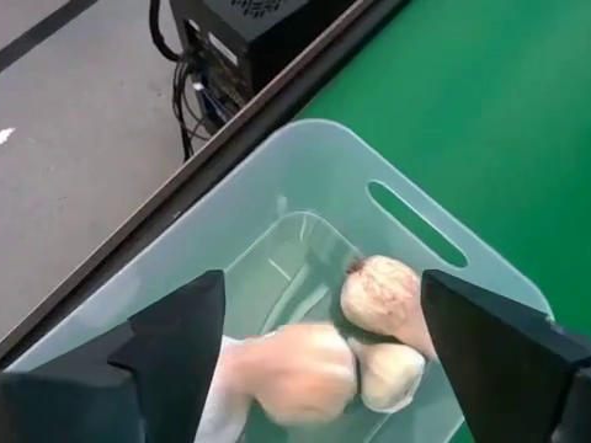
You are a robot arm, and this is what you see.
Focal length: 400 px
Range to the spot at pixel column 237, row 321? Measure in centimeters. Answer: 22.0
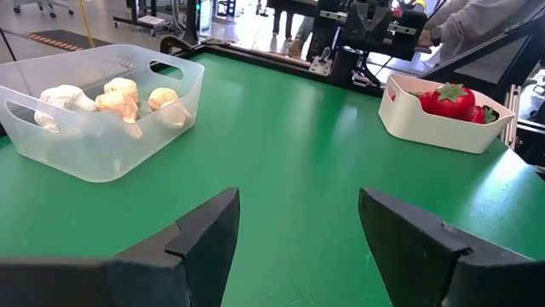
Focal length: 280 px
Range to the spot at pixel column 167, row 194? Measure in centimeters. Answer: 28.0
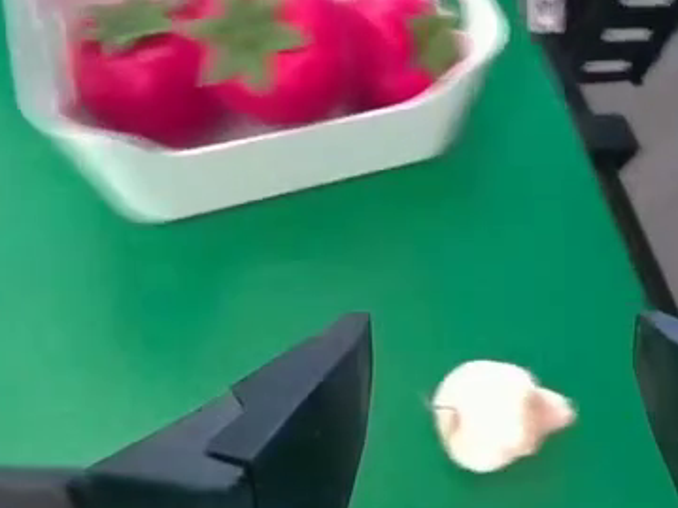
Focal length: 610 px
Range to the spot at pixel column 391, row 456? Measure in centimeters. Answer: 26.6
